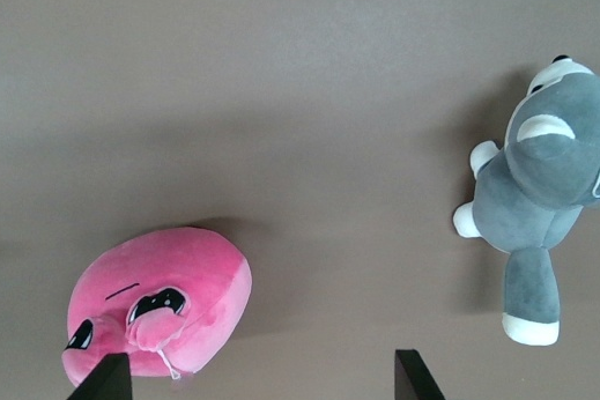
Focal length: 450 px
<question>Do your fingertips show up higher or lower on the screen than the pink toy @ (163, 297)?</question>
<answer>Lower.</answer>
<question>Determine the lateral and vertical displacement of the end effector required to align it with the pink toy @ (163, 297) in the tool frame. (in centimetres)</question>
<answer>9.3 cm to the left, then 4.8 cm down.</answer>
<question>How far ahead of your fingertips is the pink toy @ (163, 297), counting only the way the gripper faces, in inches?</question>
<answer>7.8 in.</answer>
